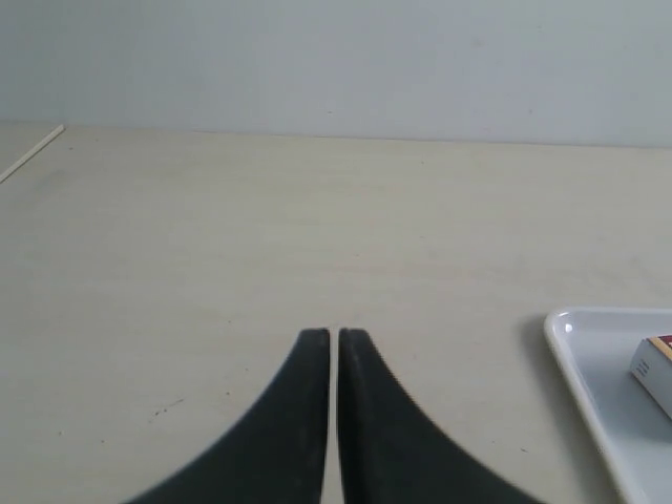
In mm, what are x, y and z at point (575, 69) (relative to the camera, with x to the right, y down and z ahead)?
(284, -187, 613)

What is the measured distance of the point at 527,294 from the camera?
41.7 centimetres

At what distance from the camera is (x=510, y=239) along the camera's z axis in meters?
0.481

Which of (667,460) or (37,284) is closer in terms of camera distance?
(667,460)

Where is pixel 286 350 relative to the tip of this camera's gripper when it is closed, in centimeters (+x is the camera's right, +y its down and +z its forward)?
(-3.5, 5.3, 24.0)

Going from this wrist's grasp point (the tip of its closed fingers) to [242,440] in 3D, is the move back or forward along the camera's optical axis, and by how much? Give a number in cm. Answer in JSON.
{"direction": "back", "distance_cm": 4.7}

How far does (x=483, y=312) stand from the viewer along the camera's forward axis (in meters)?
0.397

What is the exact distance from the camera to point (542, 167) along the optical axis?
2.012 ft

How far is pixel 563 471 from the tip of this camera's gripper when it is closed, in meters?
0.234

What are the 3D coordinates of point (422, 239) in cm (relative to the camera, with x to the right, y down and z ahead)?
(8.2, 1.0, 47.8)

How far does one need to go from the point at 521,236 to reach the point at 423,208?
0.098 m

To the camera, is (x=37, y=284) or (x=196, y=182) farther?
(x=196, y=182)

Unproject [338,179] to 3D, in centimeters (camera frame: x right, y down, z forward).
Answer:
(0.5, -5.6, 57.6)

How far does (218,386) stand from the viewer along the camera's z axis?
33.1 cm

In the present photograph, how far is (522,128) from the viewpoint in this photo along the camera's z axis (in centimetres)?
65.9

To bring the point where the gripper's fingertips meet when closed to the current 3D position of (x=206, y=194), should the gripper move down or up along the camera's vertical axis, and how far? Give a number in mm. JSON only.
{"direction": "up", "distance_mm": 67}

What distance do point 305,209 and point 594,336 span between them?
27.8 centimetres

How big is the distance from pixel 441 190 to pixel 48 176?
0.425 metres

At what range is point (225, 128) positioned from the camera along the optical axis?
0.672m

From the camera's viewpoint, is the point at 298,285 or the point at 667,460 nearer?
the point at 667,460

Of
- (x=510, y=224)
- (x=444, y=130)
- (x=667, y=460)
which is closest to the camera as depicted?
(x=667, y=460)

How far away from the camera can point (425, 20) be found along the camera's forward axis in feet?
1.921

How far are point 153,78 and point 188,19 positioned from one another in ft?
0.289

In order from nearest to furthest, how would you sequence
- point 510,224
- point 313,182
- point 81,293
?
point 81,293 < point 510,224 < point 313,182

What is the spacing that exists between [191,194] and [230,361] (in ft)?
0.789

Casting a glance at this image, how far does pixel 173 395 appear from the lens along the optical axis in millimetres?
326

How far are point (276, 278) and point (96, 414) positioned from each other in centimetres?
16.3
